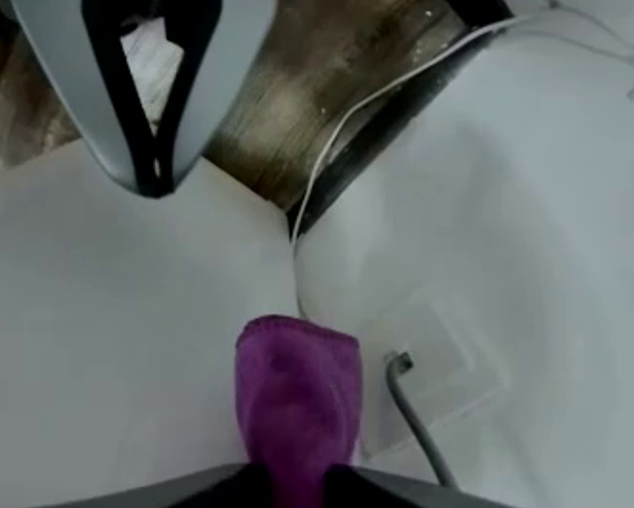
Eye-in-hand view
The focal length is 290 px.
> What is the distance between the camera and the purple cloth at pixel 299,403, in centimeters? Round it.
9 cm
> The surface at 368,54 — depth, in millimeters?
393 mm
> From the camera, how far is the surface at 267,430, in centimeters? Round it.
9 cm
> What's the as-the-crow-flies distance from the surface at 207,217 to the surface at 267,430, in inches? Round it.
10 in
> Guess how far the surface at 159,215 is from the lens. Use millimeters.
240 mm
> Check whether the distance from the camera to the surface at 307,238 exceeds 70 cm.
No
